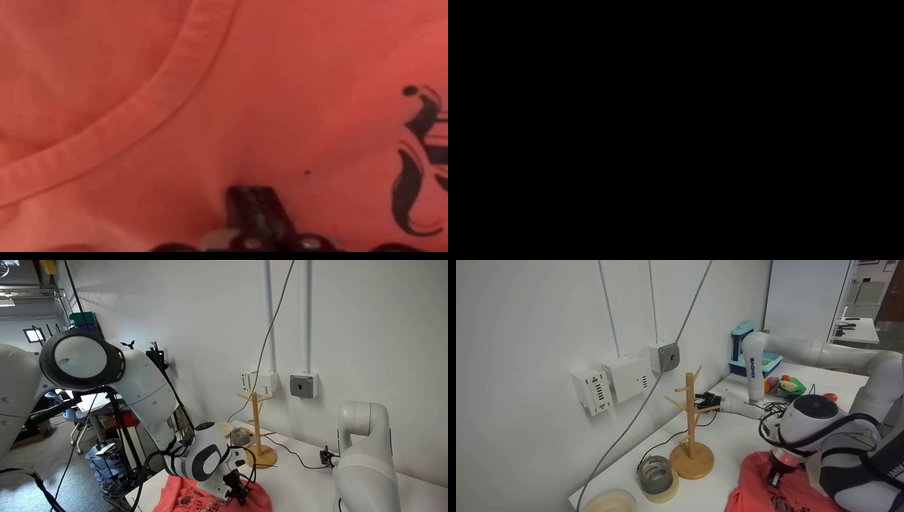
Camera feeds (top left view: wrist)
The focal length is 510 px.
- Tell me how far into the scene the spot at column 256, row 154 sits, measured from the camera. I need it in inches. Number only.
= 6.4
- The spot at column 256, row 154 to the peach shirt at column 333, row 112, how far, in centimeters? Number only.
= 2.6
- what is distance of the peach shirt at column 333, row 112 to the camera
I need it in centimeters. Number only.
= 15.7
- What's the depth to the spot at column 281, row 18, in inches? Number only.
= 6.0
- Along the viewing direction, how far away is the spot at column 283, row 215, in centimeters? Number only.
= 14.7
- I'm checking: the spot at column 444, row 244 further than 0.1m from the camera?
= yes
